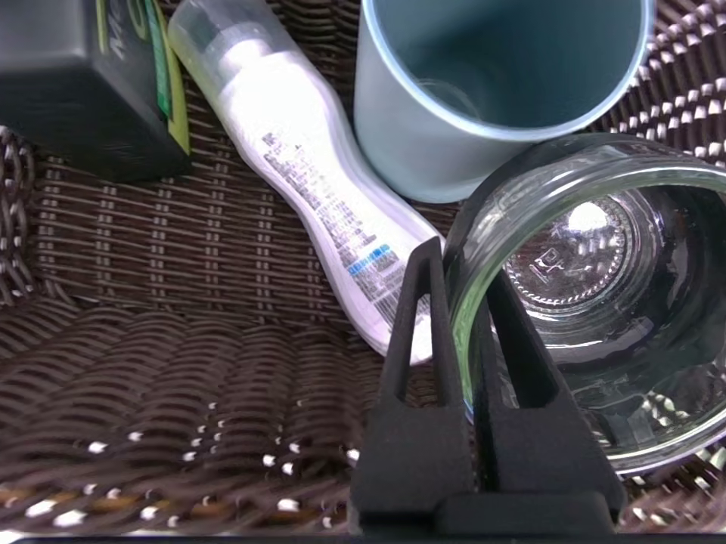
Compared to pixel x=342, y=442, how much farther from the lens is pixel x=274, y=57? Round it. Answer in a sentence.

It's 3 centimetres deeper.

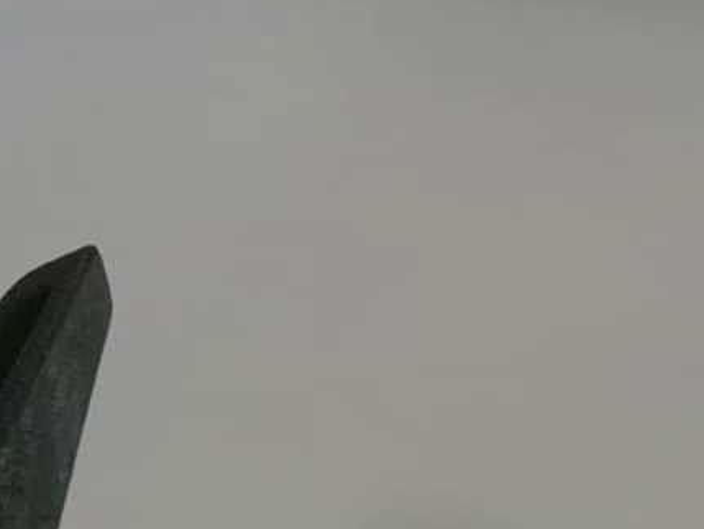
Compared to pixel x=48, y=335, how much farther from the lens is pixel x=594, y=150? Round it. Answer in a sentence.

It's 21 centimetres deeper.

